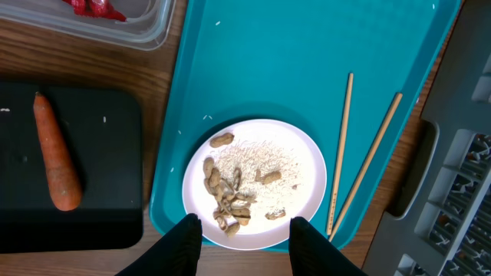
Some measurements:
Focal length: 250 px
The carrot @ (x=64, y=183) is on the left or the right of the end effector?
Left for the carrot @ (x=64, y=183).

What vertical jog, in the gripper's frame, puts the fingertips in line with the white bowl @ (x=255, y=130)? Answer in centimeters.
The gripper's vertical error to the white bowl @ (x=255, y=130), expressed in its own frame, is 5 centimeters down.

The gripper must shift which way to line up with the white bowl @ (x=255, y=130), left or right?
Should be right.

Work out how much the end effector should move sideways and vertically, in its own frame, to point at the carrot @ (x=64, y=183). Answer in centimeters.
In the tool frame, pointing the fingers straight at the carrot @ (x=64, y=183) calls for a shift of 19 centimeters left and 9 centimeters down.

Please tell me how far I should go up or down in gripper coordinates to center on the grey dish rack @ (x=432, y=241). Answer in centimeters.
The TCP, moving up or down in the end effector's frame to center on the grey dish rack @ (x=432, y=241), needs to go 20 centimeters down.

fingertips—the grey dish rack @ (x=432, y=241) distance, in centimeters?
The fingertips are 36 centimeters from the grey dish rack @ (x=432, y=241).

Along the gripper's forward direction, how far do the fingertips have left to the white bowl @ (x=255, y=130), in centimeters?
I'd say 21 centimeters.

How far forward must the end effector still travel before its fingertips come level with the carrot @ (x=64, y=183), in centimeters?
Close to 14 centimeters.

